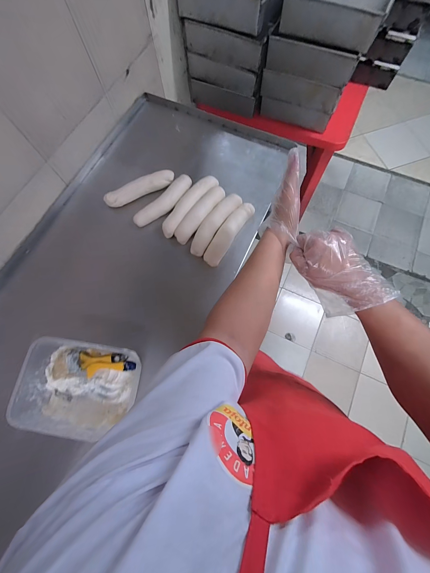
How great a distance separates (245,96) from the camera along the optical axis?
1.014 m

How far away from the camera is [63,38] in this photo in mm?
592

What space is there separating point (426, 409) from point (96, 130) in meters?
1.087

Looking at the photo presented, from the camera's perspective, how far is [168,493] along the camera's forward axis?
0.458 ft

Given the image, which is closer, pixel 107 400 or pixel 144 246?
pixel 107 400

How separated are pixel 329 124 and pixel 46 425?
1.495m

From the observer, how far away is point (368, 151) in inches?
77.73

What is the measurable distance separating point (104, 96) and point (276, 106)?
72.9cm

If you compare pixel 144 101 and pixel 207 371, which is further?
pixel 144 101

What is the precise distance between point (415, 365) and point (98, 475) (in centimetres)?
36.7

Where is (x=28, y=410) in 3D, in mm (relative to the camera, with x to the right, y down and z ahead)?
(-443, 294, 547)

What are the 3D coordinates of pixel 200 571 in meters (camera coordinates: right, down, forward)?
(-0.008, 0.155, 0.126)

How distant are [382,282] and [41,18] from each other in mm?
924

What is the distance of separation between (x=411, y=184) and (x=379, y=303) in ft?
7.236

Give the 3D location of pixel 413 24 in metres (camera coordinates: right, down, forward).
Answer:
(0.845, -1.119, 0.983)

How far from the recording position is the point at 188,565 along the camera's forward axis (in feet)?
0.411

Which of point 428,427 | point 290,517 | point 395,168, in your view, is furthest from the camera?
point 395,168

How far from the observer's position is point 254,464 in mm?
179

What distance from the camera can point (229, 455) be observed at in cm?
17.5

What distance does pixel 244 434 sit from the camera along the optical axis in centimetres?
20.3

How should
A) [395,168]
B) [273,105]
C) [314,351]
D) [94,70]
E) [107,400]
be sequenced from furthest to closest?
[395,168], [314,351], [273,105], [94,70], [107,400]

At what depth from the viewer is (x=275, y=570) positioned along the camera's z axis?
131 millimetres

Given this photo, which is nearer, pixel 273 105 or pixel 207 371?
pixel 207 371
